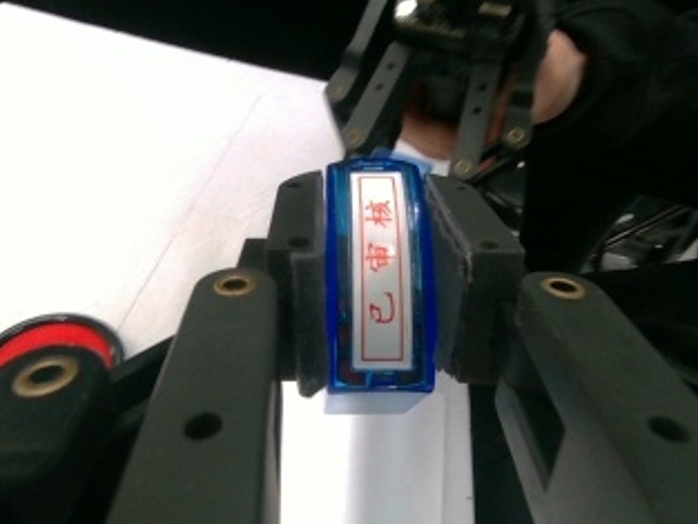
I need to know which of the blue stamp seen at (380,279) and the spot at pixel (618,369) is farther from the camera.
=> the blue stamp seen at (380,279)
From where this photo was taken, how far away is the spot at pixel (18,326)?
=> around 0.239 m
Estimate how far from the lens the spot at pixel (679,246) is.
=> around 0.740 m
